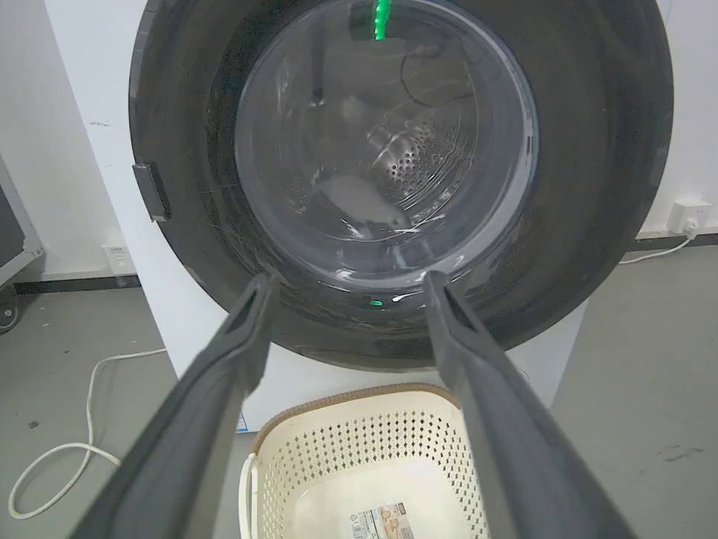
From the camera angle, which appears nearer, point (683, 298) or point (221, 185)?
point (221, 185)

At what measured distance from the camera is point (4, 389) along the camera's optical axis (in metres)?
0.776

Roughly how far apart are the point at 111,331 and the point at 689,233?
165.7 cm

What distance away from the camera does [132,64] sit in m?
0.318

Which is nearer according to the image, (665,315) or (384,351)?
(384,351)

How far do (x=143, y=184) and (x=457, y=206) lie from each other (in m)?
0.351

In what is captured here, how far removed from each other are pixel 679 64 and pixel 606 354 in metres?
0.727

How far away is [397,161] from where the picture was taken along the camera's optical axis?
0.441m

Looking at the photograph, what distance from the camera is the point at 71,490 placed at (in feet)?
1.895

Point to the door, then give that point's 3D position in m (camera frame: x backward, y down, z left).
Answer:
[590,150], at (-0.346, -0.115, -0.224)

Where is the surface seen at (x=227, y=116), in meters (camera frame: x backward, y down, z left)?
(-0.368, -0.158, 0.136)

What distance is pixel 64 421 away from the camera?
27.44 inches

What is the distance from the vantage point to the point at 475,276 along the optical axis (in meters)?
0.433

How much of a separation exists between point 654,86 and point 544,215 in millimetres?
145

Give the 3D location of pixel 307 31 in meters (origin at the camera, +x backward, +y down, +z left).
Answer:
(-0.344, -0.232, 0.051)

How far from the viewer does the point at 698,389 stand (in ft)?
2.233

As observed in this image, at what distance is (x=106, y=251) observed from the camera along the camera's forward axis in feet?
3.276

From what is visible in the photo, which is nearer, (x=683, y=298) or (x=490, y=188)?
(x=490, y=188)
